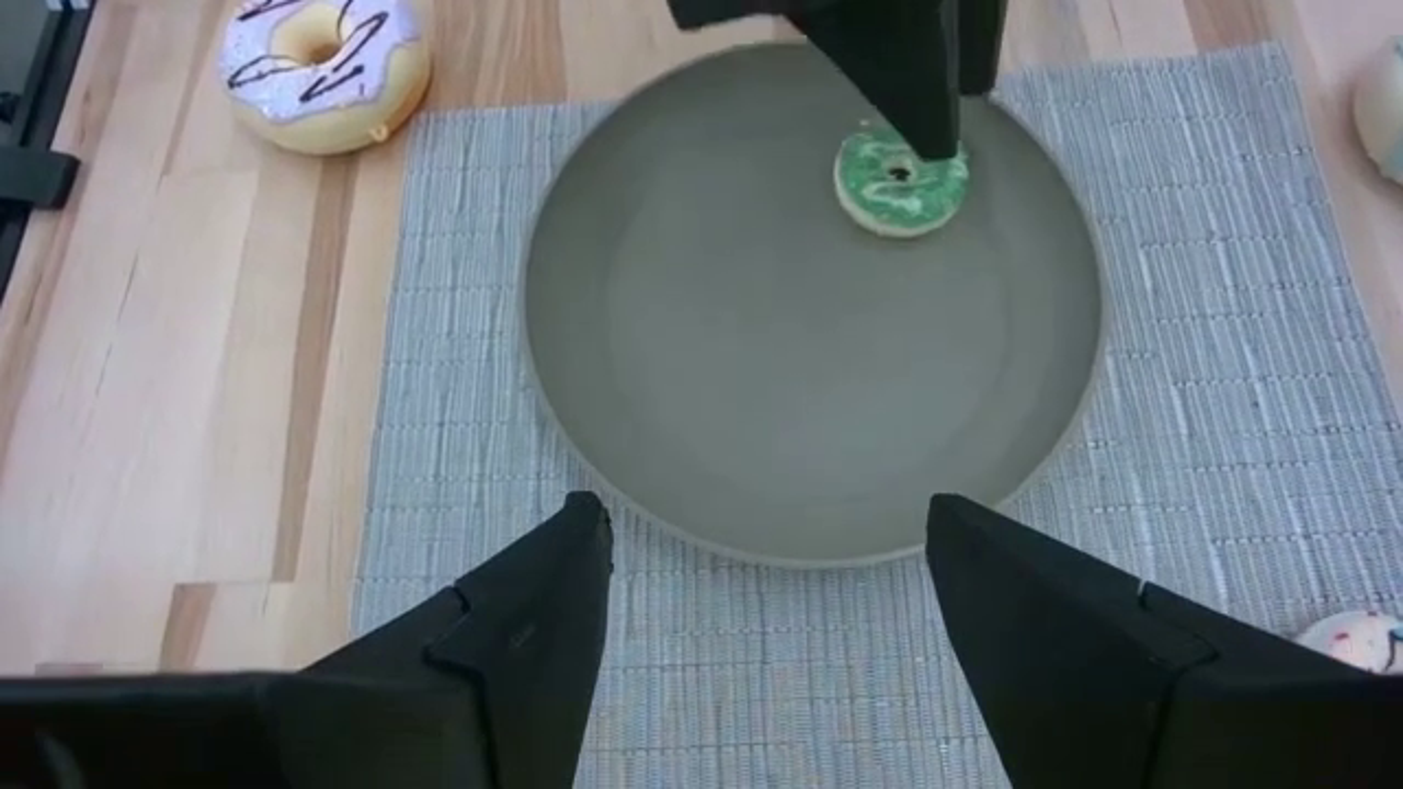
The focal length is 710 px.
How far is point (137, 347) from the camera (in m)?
0.28
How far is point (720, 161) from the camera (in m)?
0.28
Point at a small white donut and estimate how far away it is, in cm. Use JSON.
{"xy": [1371, 108], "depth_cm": 26.5}
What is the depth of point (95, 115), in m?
0.31
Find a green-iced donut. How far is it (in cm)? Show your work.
Pixel: (899, 189)
Opposite edges: (836, 168), (960, 202)
Size in the image = sqrt((960 - 836)**2 + (202 - 168)**2) = 129 px
Real size ~ 4.6 cm
Depth = focal length * real size / size in the image = 710 * 4.6 / 129 = 25.3 cm
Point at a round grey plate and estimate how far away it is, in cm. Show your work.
Pixel: (805, 371)
Opposite edges: (534, 228), (1081, 397)
Size in the image = sqrt((1081 - 534)**2 + (397 - 228)**2) = 573 px
Real size ~ 19.4 cm
Depth = focal length * real size / size in the image = 710 * 19.4 / 573 = 24.0 cm
